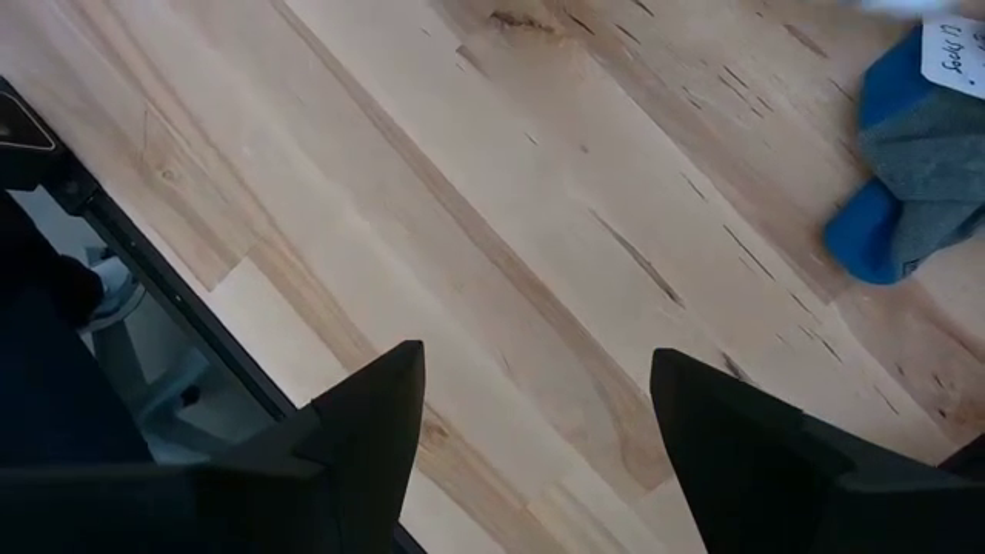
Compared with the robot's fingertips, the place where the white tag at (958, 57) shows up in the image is higher.
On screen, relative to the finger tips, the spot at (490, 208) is higher.
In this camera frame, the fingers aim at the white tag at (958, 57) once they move up.
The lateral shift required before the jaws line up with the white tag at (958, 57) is 0.169 metres to the right.
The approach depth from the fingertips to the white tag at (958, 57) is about 0.115 metres.
